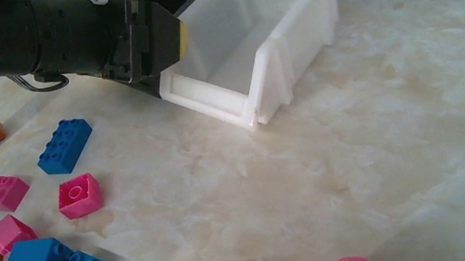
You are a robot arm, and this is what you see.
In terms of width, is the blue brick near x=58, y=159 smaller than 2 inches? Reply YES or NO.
YES

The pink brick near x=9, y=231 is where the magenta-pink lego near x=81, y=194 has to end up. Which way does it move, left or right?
left

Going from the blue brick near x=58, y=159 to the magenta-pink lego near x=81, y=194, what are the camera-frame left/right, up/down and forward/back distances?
right: 1.6 inches, then down: 1.2 inches, then back: 1.6 inches

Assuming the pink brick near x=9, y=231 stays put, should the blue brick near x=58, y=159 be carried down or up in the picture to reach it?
down

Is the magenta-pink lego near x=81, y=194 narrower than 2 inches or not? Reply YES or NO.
YES

